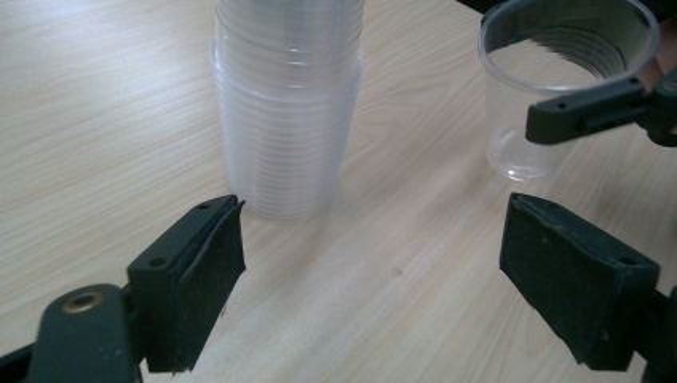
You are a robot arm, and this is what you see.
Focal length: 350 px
Prompt: Would the surface at x=621, y=94 be farther from the viewpoint than the surface at x=91, y=227?
Response: No

Prompt: Depth of the surface at x=388, y=316 from the viewer? (Unit: cm)
Response: Around 18.7 centimetres

Prompt: From the camera, how far is the surface at x=487, y=177? (Unit: cm)
Response: Around 26.9 centimetres

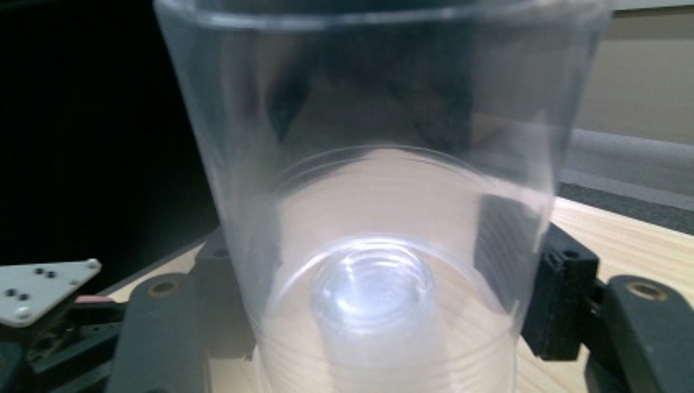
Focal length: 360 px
Prompt: Depth of the surface at x=653, y=100 from the viewer? (Unit: cm)
Response: Around 127.5 centimetres

Prompt: From the camera, how far is the surface at x=668, y=236? (Unit: cm)
Response: Around 36.4 centimetres

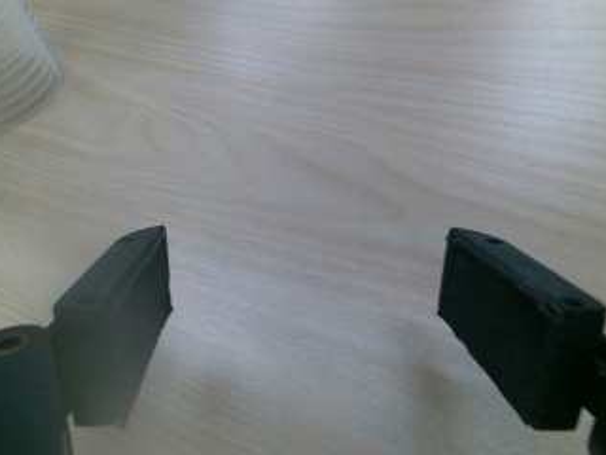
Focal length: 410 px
Prompt: Depth of the surface at x=444, y=200 from the viewer? (Unit: cm)
Response: Around 14.9 centimetres

Prompt: From the camera, how far is the surface at x=555, y=84? (Unit: cm)
Response: Around 18.0 centimetres

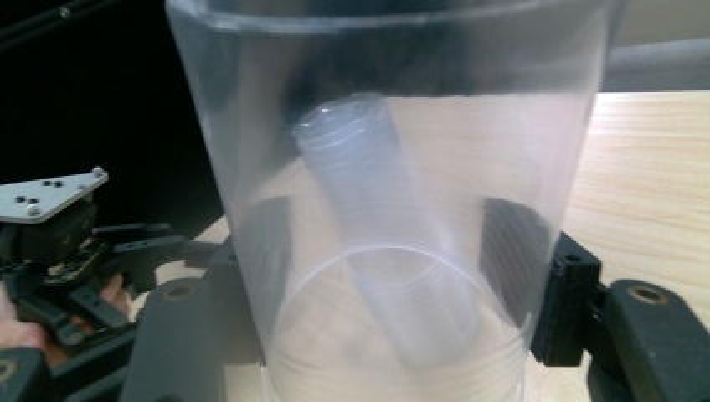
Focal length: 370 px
Prompt: Depth of the surface at x=151, y=270 from the viewer? (Unit: cm)
Response: Around 29.0 centimetres

Prompt: From the camera, how far is the surface at x=657, y=180? (Unit: cm)
Response: Around 30.1 centimetres

